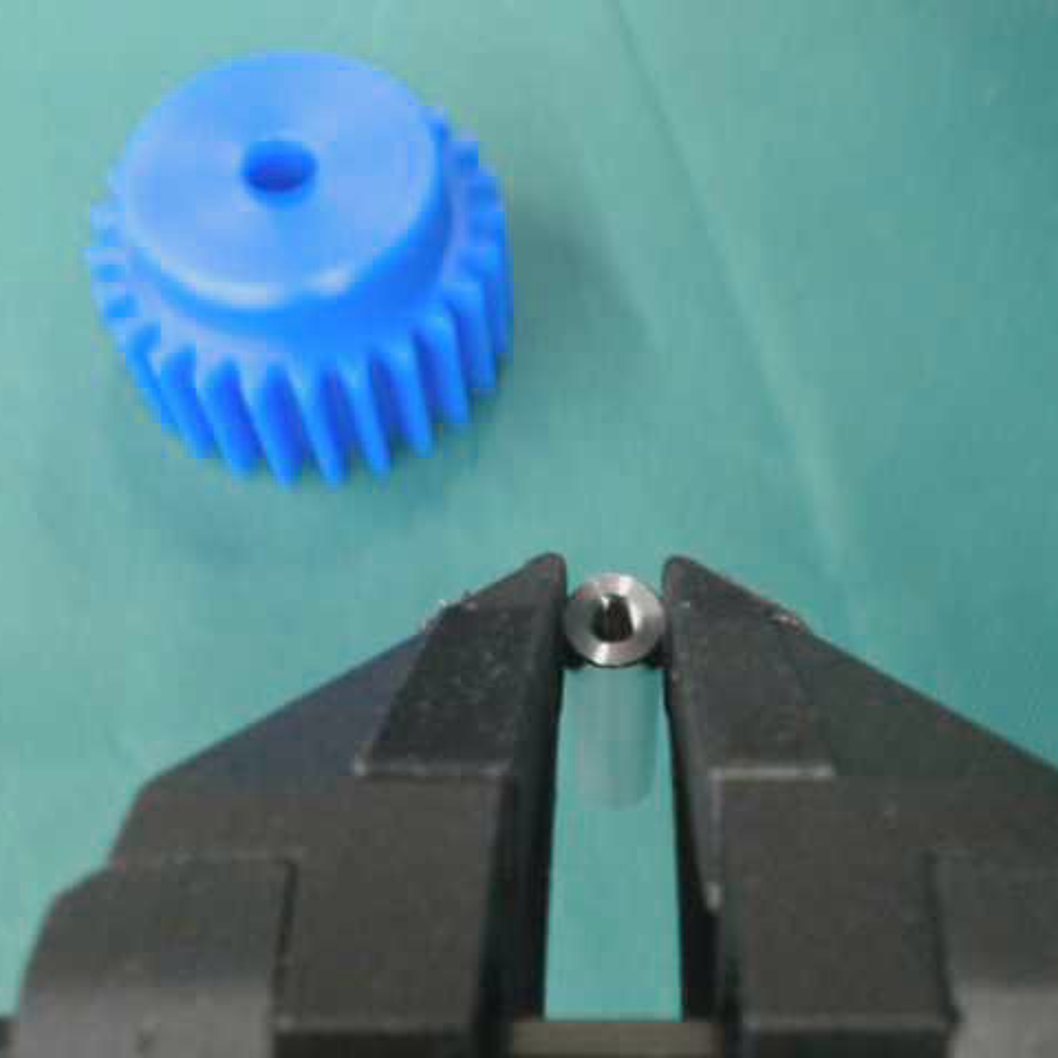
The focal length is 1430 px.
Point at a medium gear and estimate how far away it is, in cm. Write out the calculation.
Location: (298, 254)
Opposite edges: (299, 56), (299, 474)
Size in pixels = 474 - 56 = 418 px
Actual size ≈ 7.9 cm
Depth = focal length × actual size / size in pixels = 1430 × 7.9 / 418 = 27.0 cm
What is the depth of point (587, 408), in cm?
28.8
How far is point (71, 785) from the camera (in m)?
0.250
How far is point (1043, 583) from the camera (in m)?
0.269
